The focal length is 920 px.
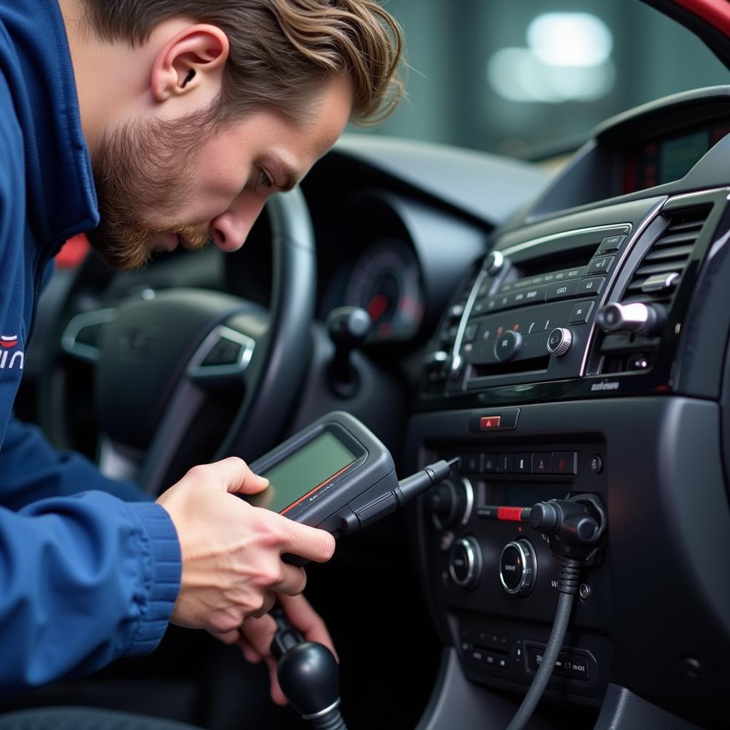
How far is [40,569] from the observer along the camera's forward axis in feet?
2.02

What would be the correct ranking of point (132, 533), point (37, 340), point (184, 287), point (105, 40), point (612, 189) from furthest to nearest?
point (37, 340), point (184, 287), point (612, 189), point (105, 40), point (132, 533)

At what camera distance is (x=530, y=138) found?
669cm

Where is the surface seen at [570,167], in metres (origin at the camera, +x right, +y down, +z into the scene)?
(0.23, -0.22, 1.05)

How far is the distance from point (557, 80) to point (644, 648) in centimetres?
613

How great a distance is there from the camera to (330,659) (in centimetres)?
88

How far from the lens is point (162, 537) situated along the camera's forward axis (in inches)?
26.5

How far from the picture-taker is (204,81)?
0.83 meters

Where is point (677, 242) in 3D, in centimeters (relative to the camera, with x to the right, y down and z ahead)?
(26, -10, 76)

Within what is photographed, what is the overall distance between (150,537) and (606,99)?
245 inches

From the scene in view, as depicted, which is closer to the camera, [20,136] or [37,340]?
[20,136]

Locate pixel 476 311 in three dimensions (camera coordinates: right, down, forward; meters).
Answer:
(0.12, -0.06, 0.98)

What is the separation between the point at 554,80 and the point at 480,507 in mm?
5977

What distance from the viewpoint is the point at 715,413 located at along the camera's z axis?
70cm

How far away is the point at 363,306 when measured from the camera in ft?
4.78

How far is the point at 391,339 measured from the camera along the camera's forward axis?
50.8 inches

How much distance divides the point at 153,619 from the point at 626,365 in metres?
0.42

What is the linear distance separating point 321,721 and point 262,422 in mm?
345

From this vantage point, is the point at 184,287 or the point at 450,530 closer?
the point at 450,530

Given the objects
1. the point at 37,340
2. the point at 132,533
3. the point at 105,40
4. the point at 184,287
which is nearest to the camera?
the point at 132,533

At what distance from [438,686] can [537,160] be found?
1205 millimetres

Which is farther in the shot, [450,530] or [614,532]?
[450,530]

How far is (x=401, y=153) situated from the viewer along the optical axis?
53.1 inches
